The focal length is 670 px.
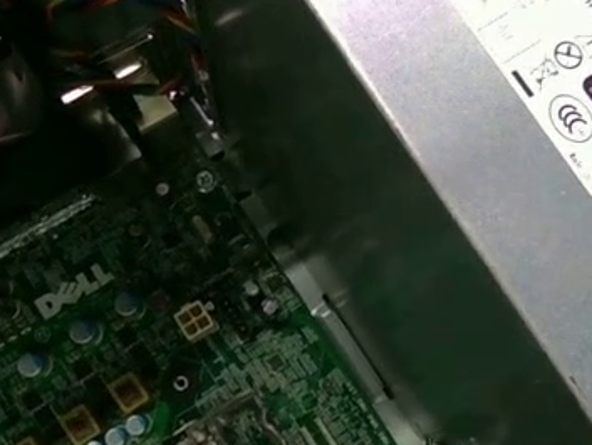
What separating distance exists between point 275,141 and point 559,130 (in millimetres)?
90

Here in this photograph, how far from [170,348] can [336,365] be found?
57mm

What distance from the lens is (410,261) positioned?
0.125 metres

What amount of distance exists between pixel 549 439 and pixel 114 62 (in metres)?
0.166

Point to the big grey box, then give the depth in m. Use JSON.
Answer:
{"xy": [566, 126], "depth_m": 0.097}

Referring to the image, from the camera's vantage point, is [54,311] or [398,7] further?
[54,311]

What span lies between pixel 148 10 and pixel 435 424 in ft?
0.475

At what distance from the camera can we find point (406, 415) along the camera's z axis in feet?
0.738

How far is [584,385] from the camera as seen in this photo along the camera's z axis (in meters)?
0.087

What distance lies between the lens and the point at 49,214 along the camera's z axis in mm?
238

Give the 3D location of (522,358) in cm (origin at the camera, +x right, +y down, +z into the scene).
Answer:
(3.5, 2.1, 9.8)

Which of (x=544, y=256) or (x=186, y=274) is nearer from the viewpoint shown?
(x=544, y=256)

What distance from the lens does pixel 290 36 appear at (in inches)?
4.60

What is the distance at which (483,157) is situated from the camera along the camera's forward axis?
0.314 ft

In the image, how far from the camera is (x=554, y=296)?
0.091m

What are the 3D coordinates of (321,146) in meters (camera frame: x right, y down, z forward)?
(0.005, -0.015, 0.137)

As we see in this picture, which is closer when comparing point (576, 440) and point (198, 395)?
point (576, 440)

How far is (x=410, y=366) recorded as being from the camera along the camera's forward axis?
180mm
